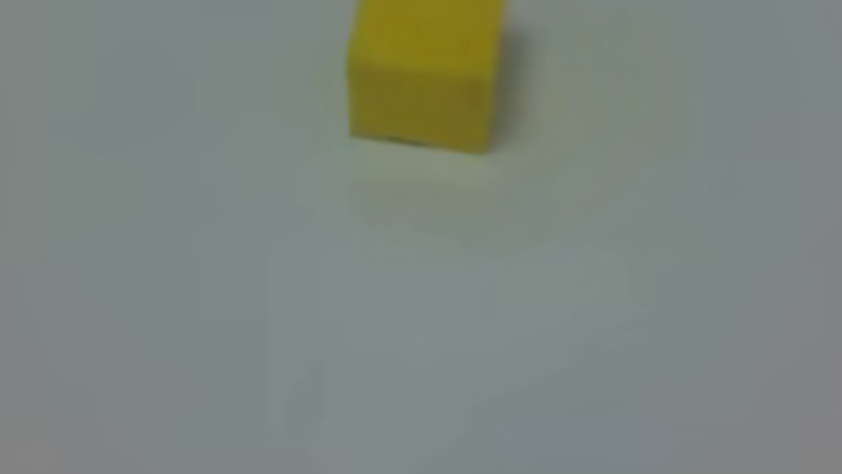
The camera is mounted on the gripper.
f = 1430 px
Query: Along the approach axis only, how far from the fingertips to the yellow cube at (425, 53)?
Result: 261 mm
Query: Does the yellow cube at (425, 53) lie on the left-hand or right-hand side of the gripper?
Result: Right
